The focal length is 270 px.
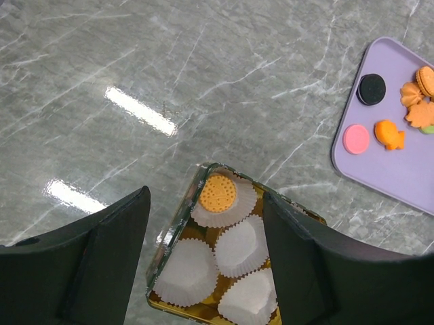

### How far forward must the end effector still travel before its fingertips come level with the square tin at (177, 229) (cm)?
4.7 centimeters

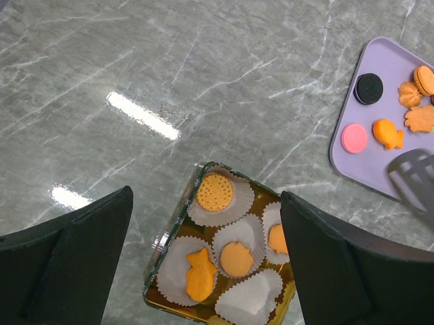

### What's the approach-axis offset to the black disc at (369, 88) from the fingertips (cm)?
25.6 centimeters

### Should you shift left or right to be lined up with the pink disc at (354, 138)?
right

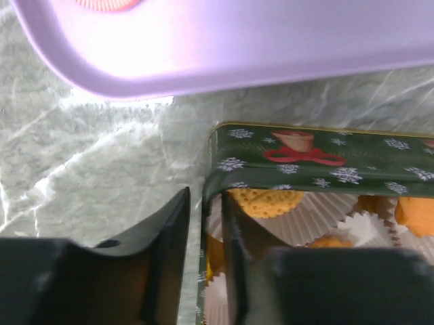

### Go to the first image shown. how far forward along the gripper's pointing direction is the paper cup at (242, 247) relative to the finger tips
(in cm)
4.9 centimeters

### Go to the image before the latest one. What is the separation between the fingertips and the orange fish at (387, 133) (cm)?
36.5 centimeters

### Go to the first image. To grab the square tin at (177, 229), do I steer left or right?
left

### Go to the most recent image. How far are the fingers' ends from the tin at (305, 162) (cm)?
6.3 centimeters

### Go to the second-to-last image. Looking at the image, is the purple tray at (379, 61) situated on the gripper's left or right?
right

